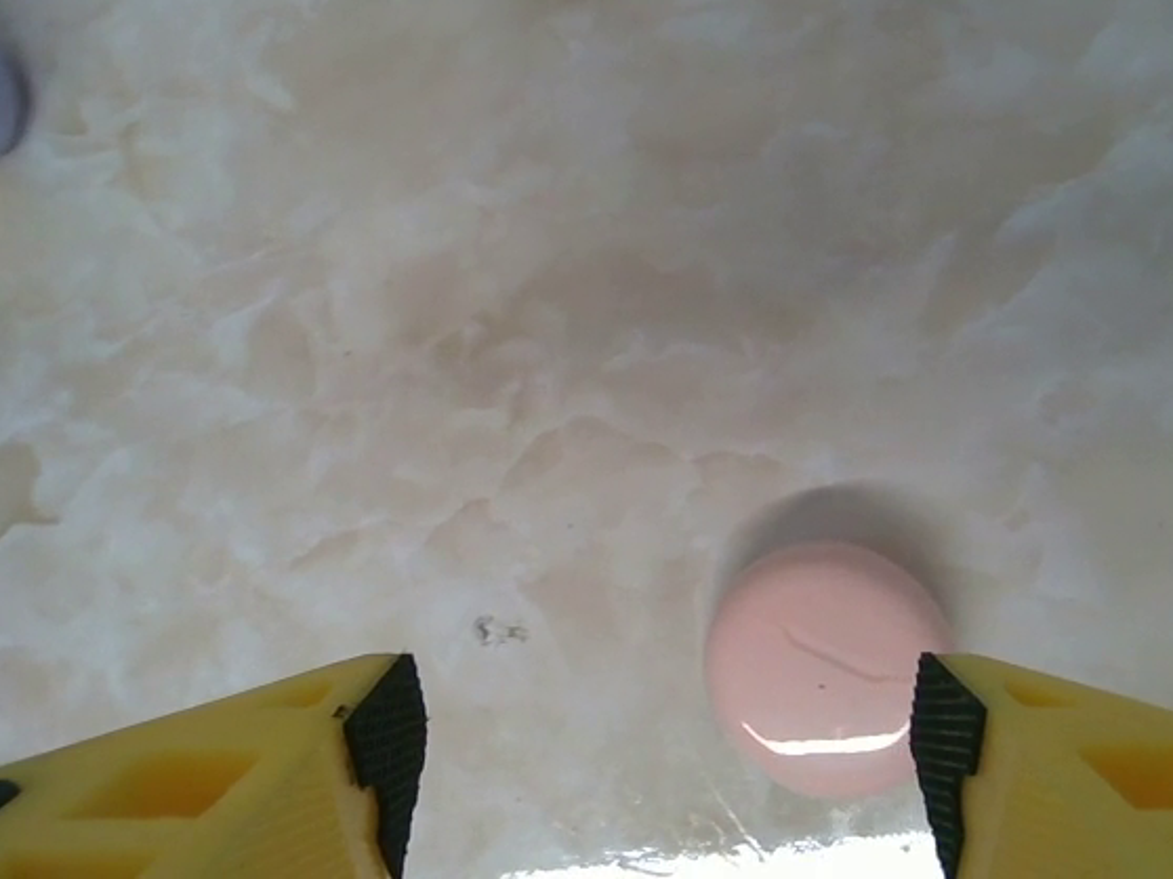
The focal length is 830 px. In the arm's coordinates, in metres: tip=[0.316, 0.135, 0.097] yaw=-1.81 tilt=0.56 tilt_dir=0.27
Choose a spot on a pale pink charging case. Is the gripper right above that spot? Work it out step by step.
Pale pink charging case: at (820, 631)
Going straight down, the gripper lands at: (774, 577)
Offset right in the image ≈ 0.009 m
Offset up in the image ≈ -0.009 m
Image right, in the arm's axes = (cos(yaw), sin(yaw)) = (cos(-1.81), sin(-1.81)) = (-0.237, -0.972)
Image up, in the arm's axes = (-sin(yaw), cos(yaw)) = (0.972, -0.237)
Move = offset right × image right + offset up × image up = 0.009 × (-0.237, -0.972) + (-0.009) × (0.972, -0.237) = (-0.011, -0.007) m
Target = tip + move = (0.316, 0.135) + (-0.011, -0.007) = (0.305, 0.128) m
Distance to move = √((-0.011)² + (-0.007)²) = 0.013 m
Lined up (within 0.02 m)? 0.013 < 0.02, so yes
